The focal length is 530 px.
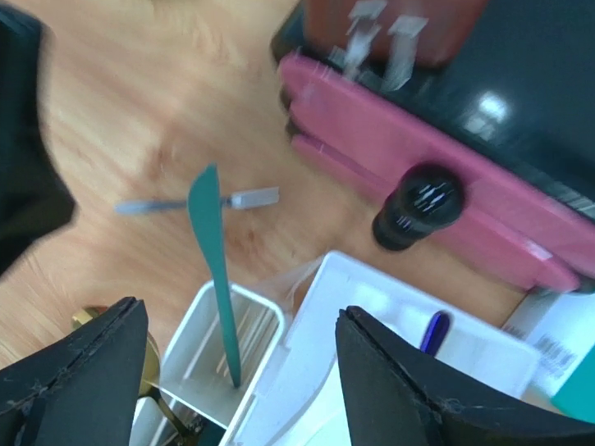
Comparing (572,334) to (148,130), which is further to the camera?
(148,130)

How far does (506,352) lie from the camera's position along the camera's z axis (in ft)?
0.933

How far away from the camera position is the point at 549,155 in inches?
8.29

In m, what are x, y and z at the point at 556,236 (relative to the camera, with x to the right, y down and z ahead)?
(0.108, 0.006, 0.234)

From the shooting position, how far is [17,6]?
0.430 metres

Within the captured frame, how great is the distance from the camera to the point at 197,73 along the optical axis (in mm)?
416

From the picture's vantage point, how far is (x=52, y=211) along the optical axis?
0.737 ft

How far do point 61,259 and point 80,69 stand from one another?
15.6cm

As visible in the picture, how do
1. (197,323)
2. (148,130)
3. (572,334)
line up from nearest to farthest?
(197,323) → (572,334) → (148,130)

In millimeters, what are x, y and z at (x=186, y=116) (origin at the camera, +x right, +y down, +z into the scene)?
(-87, -83, 411)

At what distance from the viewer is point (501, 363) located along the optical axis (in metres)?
0.286

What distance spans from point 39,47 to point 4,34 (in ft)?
0.034

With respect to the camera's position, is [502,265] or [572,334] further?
[572,334]

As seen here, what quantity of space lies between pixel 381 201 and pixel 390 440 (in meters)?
0.282

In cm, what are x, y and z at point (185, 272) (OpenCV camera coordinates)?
(-8.5, 3.8, 39.3)

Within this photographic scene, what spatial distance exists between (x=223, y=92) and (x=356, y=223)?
0.144 metres

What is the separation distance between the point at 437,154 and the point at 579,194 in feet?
0.180

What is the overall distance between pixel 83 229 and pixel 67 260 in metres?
0.027

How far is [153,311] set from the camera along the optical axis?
0.389m

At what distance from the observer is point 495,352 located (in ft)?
0.947

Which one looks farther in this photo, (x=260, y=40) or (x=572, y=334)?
(x=260, y=40)

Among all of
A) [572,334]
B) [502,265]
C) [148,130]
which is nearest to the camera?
[502,265]

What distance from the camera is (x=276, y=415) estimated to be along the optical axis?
37.2 cm
